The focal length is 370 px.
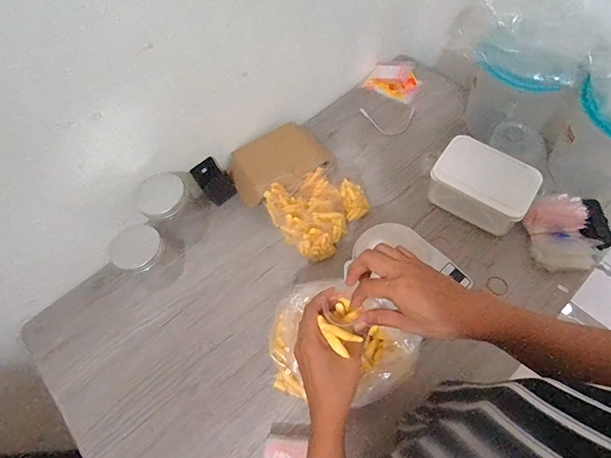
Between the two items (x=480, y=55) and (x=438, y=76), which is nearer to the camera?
(x=480, y=55)

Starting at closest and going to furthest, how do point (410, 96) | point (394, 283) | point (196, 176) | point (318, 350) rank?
point (394, 283) → point (318, 350) → point (196, 176) → point (410, 96)

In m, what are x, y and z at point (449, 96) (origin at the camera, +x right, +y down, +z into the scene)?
(0.357, -0.326, 0.872)

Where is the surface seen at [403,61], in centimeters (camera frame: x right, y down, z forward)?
(24.5, -41.7, 89.4)

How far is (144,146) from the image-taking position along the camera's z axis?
2.669ft

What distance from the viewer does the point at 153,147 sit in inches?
32.15

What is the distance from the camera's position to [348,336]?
16.36 inches

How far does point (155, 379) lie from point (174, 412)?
67mm

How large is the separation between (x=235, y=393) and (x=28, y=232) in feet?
1.755

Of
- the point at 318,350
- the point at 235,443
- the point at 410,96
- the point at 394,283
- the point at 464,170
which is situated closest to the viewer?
the point at 394,283

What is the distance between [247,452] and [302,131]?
662 millimetres

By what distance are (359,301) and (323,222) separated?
29.1 cm

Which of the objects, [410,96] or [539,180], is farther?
[410,96]

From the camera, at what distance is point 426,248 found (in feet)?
2.251

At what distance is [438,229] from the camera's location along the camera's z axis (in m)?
0.741

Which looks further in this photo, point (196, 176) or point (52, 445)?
point (52, 445)

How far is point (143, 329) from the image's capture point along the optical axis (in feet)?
2.333

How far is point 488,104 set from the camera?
75.2cm

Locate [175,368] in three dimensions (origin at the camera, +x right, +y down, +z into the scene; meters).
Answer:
(-0.226, 0.245, 0.676)

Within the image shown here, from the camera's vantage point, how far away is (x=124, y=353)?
2.272 feet

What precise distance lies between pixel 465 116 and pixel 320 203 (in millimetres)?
412

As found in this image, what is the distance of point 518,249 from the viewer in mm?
676

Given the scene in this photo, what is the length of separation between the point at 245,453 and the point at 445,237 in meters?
0.529
